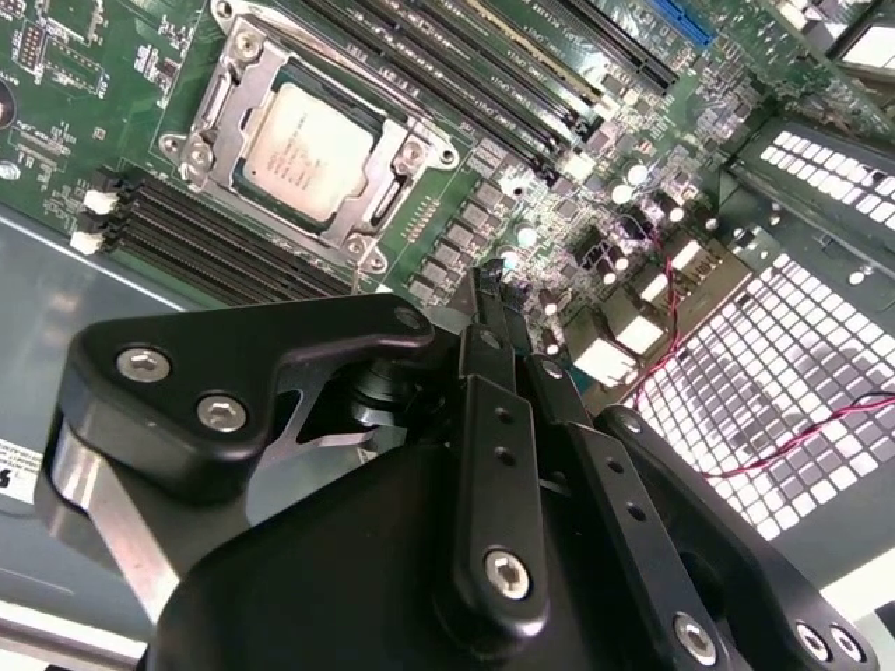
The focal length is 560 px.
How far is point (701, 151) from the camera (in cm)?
22.0
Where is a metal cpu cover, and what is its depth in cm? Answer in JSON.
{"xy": [322, 167], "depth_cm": 21.5}
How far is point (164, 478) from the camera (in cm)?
6.9
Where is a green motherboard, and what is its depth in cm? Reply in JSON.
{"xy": [175, 129], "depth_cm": 21.5}
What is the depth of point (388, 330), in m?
0.107
